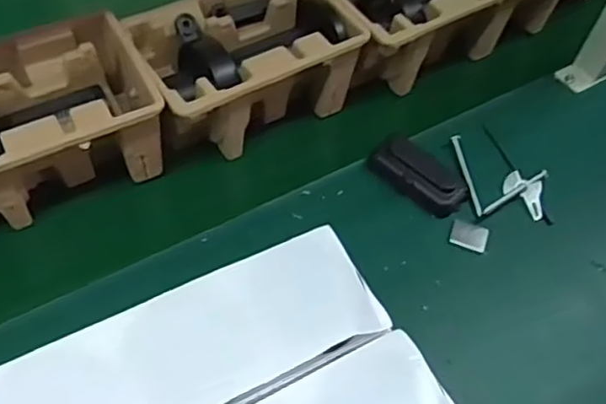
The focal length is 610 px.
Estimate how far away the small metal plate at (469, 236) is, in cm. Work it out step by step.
Opposite edges: (449, 231), (488, 241)
True size ≈ 4.1 cm
Size in pixels = sqrt((488 - 449)^2 + (241 - 231)^2) = 40 px
Distance = focal length * true size / size in pixels = 610 * 4.1 / 40 = 62.5 cm
